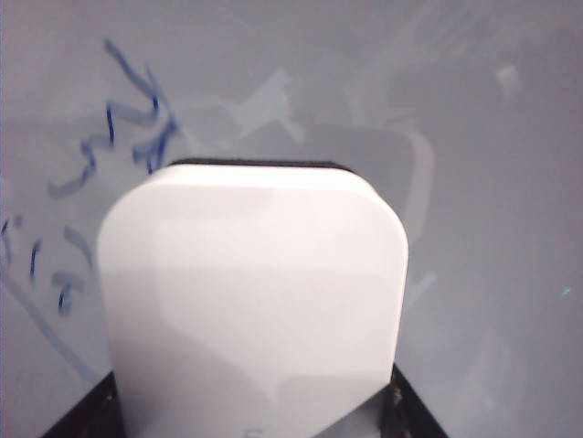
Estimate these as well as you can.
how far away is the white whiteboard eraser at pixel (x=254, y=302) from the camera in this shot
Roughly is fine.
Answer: It's 8 cm away.
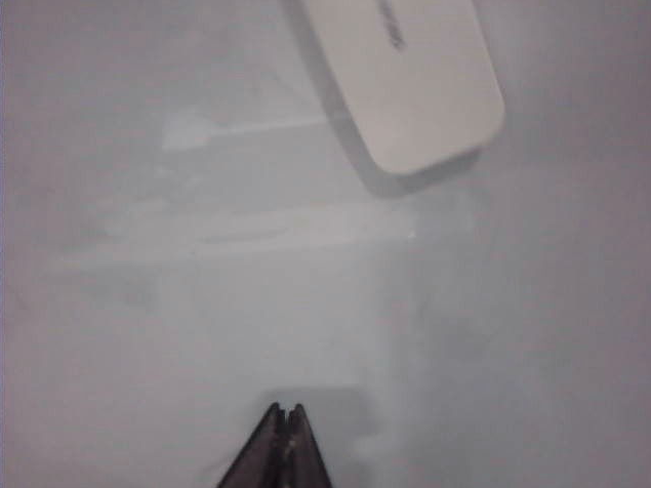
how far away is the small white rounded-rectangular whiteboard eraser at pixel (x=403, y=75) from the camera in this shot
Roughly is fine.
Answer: It's 20 cm away.
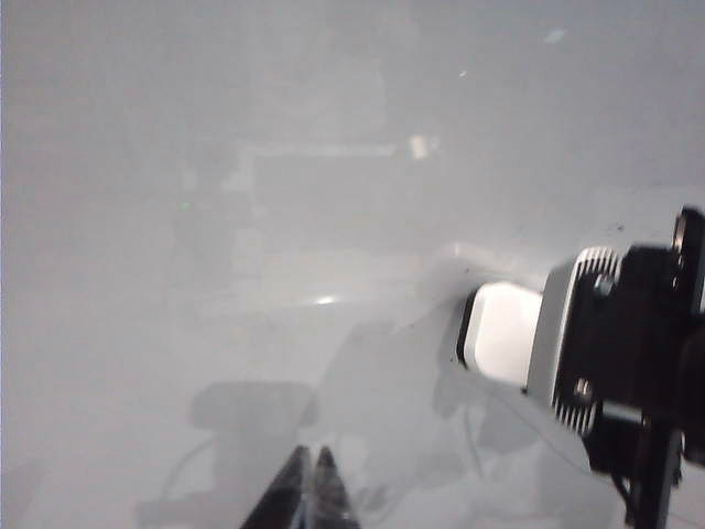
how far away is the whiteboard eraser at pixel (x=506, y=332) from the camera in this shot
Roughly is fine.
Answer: It's 38 cm away.
